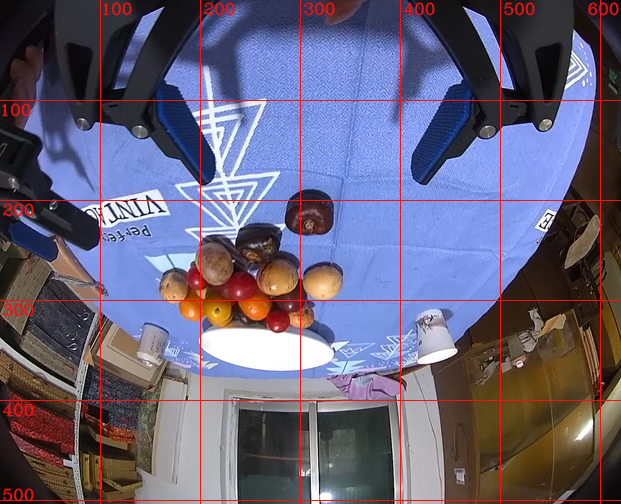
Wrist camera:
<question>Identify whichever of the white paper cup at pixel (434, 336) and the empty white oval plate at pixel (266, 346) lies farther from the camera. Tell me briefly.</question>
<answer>The empty white oval plate, by depth.</answer>
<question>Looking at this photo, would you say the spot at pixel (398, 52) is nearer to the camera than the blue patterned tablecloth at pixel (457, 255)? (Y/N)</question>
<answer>Y.</answer>
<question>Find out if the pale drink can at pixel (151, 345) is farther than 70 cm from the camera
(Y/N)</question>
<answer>N.</answer>
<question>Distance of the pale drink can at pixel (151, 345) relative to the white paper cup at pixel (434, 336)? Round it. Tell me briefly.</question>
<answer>Roughly 55 cm in a straight line.</answer>
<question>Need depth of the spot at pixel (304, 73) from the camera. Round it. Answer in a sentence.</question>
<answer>It's roughly 13 cm from the lens.</answer>
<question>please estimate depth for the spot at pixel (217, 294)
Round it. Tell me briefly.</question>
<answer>27 cm from the camera.</answer>
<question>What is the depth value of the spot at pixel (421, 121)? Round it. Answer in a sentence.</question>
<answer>That's 15 cm.</answer>
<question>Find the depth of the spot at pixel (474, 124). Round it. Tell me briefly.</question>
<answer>6 cm from the camera.</answer>
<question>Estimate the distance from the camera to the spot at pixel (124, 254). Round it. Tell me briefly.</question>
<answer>Roughly 25 cm from the viewpoint.</answer>
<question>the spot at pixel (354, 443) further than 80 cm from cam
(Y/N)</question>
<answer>Y.</answer>
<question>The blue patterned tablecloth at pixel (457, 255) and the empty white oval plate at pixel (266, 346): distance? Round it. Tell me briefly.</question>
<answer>Close to 39 cm.</answer>
